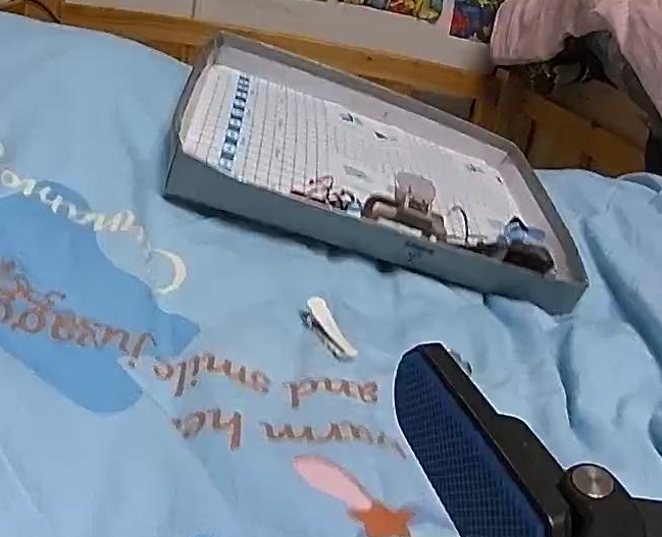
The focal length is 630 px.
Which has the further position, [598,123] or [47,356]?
[598,123]

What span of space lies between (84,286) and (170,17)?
1073mm

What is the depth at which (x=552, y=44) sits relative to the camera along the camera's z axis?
1.006 meters

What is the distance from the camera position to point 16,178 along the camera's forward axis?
331 millimetres

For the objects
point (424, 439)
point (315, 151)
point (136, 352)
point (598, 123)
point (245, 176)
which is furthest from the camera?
point (598, 123)

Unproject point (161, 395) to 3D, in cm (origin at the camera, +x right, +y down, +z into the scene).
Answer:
(-7.3, 5.8, 27.2)

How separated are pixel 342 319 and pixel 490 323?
0.376ft

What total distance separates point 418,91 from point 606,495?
1.300 m

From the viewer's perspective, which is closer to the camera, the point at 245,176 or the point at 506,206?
the point at 245,176

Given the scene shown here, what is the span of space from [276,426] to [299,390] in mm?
35

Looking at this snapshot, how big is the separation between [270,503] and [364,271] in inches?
9.34

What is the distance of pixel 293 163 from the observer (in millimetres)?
490

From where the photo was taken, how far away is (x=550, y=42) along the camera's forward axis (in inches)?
40.31

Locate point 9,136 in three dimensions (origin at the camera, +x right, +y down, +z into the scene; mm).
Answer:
(-200, -82, 351)

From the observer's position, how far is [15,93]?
39.0 cm

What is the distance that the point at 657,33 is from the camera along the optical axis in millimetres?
706

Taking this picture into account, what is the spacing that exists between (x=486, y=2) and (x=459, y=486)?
1.356 meters

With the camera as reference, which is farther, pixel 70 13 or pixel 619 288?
pixel 70 13

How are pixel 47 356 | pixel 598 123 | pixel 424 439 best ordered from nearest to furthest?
pixel 424 439
pixel 47 356
pixel 598 123

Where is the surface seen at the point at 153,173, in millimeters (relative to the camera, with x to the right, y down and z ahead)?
(-122, -65, 419)

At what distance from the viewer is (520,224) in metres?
0.525

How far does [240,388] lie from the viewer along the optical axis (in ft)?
0.953

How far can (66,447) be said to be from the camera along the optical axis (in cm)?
20.3
